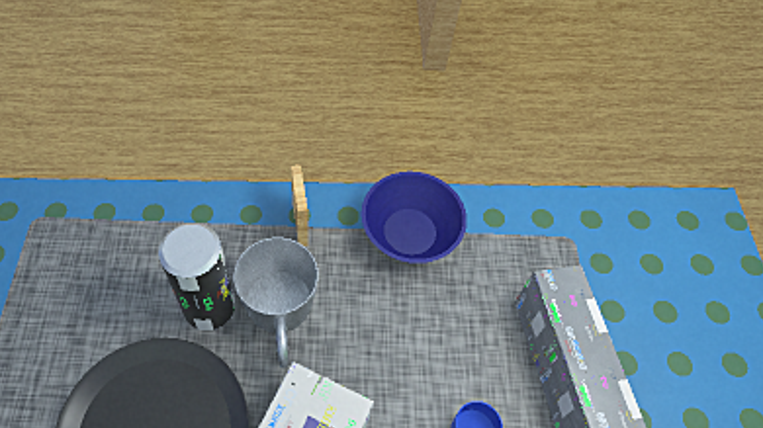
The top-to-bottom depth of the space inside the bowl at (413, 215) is 4 centimeters.
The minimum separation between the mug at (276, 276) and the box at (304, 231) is 3 centimeters.
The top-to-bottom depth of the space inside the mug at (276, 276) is 6 centimeters.
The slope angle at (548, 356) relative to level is 90 degrees.
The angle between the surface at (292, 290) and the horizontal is 1 degree.
